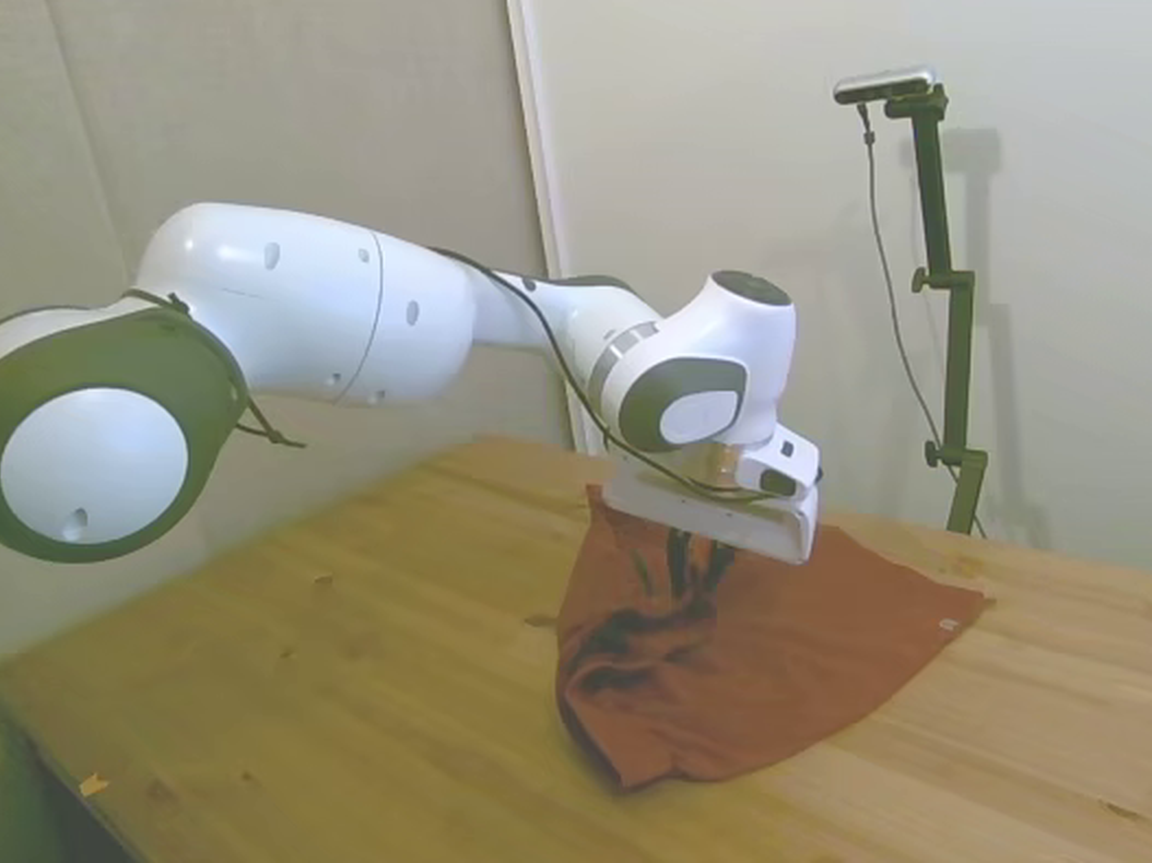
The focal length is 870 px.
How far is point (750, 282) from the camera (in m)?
0.688
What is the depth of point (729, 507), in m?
0.774
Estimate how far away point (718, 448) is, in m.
0.721
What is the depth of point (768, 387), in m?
0.697
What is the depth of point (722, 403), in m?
0.659
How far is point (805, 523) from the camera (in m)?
0.744
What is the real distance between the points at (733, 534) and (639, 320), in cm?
23.3
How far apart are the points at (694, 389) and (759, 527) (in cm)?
19.9
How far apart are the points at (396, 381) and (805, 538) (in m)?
0.411
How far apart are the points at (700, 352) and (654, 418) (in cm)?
6.2
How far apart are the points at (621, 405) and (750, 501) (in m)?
0.194
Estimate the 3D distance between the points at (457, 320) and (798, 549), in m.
0.403
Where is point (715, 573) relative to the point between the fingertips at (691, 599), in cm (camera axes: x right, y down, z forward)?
1.9, -3.6, -3.8
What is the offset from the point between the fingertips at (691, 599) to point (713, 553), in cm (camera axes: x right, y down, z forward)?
1.6, -5.7, -4.6
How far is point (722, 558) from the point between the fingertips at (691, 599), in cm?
7.5
